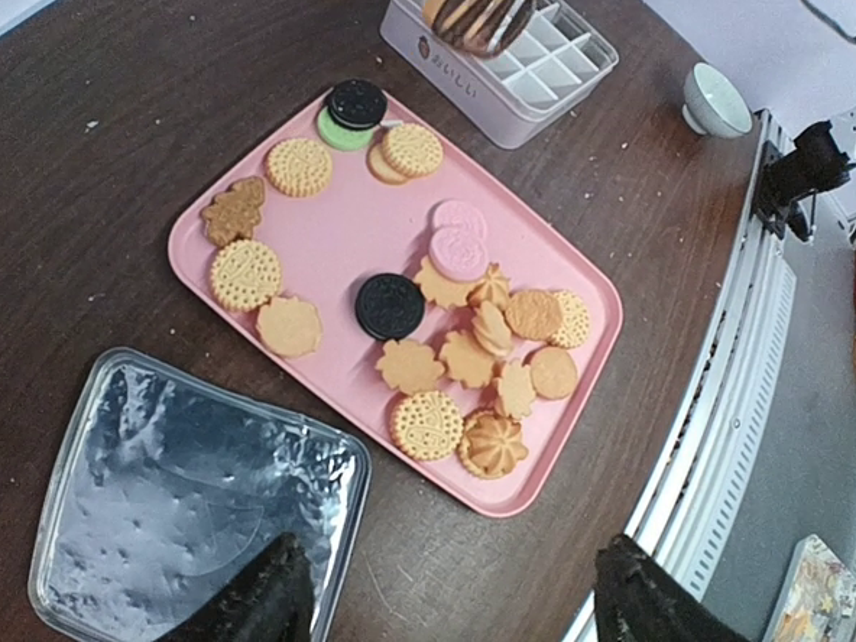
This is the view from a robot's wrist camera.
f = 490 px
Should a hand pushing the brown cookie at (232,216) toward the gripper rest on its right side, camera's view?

No

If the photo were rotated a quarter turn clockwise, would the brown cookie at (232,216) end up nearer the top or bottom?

Top

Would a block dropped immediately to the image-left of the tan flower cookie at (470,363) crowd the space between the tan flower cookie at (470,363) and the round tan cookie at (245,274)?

Yes

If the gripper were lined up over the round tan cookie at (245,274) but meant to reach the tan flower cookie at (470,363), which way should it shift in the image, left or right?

Right

